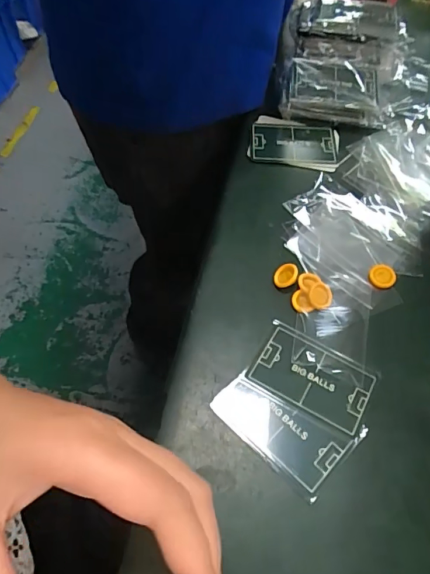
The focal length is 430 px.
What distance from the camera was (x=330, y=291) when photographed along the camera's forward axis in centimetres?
32.8

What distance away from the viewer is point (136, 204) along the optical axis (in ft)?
1.906

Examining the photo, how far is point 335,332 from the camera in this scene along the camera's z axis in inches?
12.51

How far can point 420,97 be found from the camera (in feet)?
1.575

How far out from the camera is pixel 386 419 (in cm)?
27.8

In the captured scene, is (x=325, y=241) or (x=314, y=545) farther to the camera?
(x=325, y=241)

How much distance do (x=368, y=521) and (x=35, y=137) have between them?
1660 millimetres

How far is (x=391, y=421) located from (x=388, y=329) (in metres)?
0.073

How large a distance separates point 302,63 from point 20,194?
1.249m

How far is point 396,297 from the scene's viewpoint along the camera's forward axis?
1.097 ft

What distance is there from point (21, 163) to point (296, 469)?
1.566 metres

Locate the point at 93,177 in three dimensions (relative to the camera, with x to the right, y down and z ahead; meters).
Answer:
(-0.397, -0.359, 1.497)

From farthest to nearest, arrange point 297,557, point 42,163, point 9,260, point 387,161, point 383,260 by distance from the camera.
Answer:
point 42,163
point 9,260
point 387,161
point 383,260
point 297,557

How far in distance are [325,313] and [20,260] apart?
1172 mm

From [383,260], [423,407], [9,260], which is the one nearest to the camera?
[423,407]

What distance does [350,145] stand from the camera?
1.412ft

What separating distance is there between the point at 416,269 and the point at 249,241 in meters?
0.141

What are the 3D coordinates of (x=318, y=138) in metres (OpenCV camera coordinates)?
(0.107, -0.148, 0.436)

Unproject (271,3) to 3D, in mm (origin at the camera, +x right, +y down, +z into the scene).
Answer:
(53, -251, 396)

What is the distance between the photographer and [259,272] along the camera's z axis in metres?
0.345

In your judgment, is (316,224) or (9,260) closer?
(316,224)

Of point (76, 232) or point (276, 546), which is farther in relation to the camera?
point (76, 232)

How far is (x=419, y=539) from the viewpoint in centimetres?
23.4
